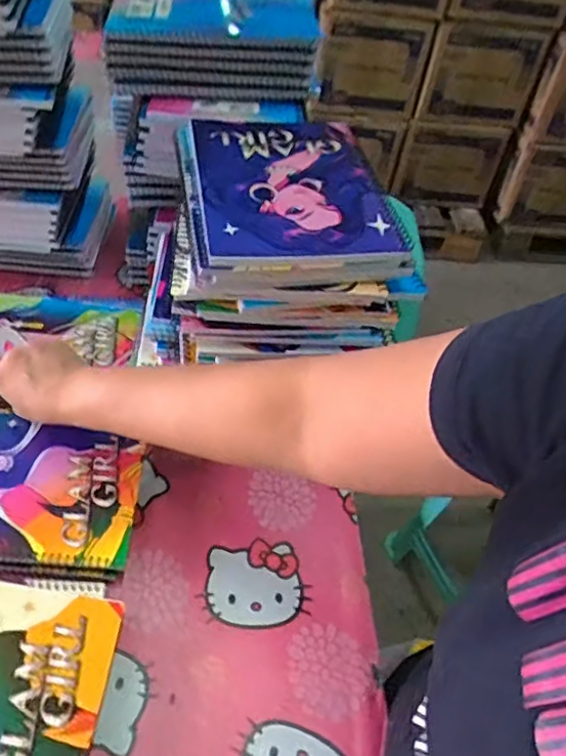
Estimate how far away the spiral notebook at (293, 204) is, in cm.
50.1
